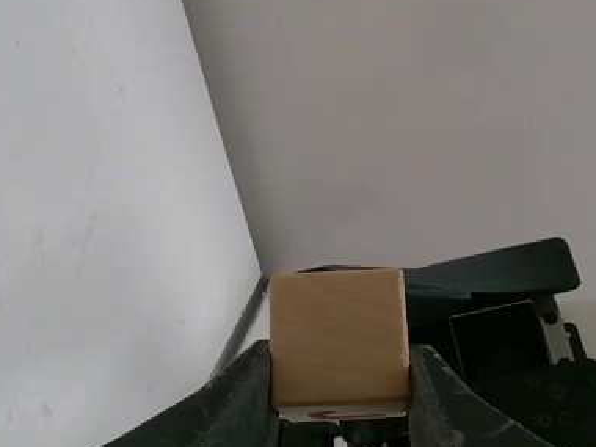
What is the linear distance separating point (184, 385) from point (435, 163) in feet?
1.34

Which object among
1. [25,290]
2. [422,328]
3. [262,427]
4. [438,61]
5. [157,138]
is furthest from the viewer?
[438,61]

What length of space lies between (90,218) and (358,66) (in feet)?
1.25

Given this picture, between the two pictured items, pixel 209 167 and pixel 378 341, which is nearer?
pixel 378 341

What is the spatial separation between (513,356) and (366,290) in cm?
12.1

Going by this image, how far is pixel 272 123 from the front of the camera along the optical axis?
2.624ft

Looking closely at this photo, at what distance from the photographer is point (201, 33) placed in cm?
76.5

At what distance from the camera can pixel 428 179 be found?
793 millimetres

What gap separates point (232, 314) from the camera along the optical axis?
765mm

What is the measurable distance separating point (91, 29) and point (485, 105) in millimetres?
439

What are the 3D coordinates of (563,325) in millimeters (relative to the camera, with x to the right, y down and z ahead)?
(103, 39, 227)

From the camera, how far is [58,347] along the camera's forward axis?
0.46 meters

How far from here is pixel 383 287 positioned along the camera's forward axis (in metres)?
0.13

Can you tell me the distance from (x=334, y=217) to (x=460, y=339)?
24.27 inches

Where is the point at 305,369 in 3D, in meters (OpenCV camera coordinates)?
(0.002, 0.031, 0.128)

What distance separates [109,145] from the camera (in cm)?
54.9

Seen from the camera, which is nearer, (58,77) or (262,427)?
(262,427)

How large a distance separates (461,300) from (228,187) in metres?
0.61

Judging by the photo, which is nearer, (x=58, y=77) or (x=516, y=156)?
(x=58, y=77)

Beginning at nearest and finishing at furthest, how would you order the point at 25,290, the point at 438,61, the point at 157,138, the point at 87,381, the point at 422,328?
the point at 422,328, the point at 25,290, the point at 87,381, the point at 157,138, the point at 438,61

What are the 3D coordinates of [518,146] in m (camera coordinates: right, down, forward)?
(0.274, -0.096, 0.751)

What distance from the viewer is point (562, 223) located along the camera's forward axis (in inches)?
30.93

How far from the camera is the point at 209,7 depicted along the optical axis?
75.0 cm
